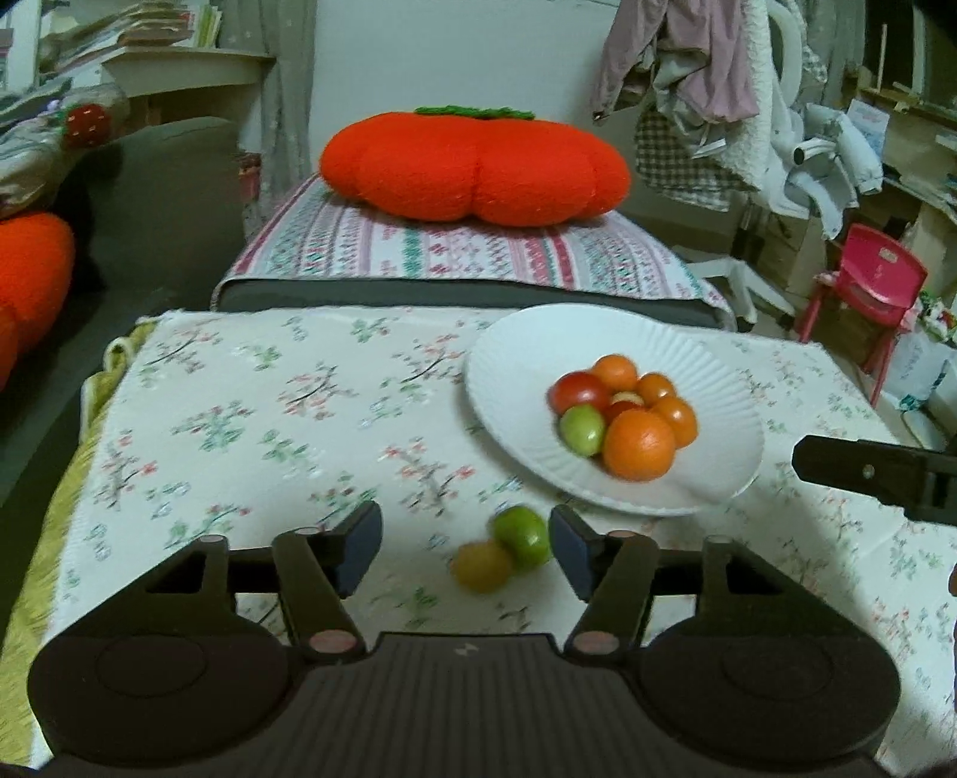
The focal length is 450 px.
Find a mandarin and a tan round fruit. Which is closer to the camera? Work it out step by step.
Mandarin: pixel (639, 447), depth ≈ 22.7 cm
Tan round fruit: pixel (483, 568), depth ≈ 20.1 cm
Depths: 20.1 < 22.7
Closer: tan round fruit
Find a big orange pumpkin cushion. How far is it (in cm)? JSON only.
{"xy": [413, 166], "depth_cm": 37.5}
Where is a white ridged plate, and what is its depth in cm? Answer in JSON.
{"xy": [513, 365], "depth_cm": 31.7}
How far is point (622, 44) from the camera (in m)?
0.812
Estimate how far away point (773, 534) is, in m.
0.245
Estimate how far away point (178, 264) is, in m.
0.379
